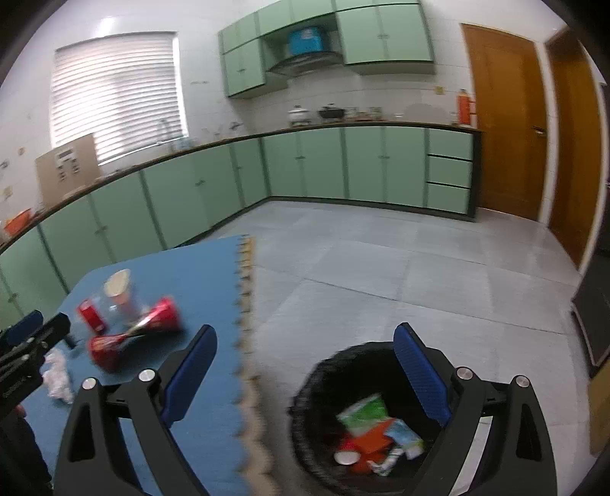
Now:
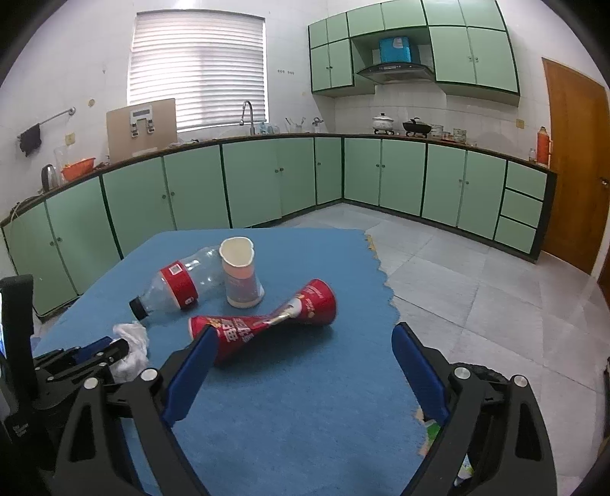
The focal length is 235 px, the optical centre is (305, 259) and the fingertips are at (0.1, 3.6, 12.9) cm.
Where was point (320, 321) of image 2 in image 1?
[169, 328]
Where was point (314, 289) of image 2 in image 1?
[162, 303]
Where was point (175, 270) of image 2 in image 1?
[85, 306]
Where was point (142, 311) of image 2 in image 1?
[71, 343]
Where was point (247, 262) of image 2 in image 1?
[119, 291]
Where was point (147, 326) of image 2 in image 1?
[77, 354]
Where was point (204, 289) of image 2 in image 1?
[111, 315]
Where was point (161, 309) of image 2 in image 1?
[85, 338]
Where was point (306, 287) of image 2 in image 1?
[156, 304]
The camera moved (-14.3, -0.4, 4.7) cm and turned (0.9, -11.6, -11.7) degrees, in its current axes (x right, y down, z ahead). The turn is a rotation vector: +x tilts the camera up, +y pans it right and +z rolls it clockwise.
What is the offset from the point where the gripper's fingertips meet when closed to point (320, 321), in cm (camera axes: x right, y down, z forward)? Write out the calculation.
Match in image 1: (169, 328)
Lens distortion: too large to triangulate
Depth by eye ≈ 22.2 cm
Right of the camera ≈ 1.4 cm
Down from the camera ≈ 6.1 cm
From the fingertips = (right, down, depth) - fingertips = (1.4, 6.1, 22.2) - (0.1, 3.6, 12.9) = (1.3, 2.5, 9.3) cm
Would closing now pinch that exact spot? no
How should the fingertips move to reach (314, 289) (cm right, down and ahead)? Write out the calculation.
Match in image 1: (162, 303)
Lens distortion: too large to triangulate
Depth by eye ≈ 22.8 cm
Right of the camera = (x - centre x) * depth / focal length = (314 - 305) * 22.8 / 235 = 0.9 cm
Down from the camera = (y - centre y) * depth / focal length = (289 - 259) * 22.8 / 235 = 2.9 cm
From the fingertips = (right, down, depth) - fingertips = (0.9, 2.9, 22.8) - (0.1, 3.6, 12.9) = (0.8, -0.7, 9.9) cm
Would closing now pinch that exact spot? no
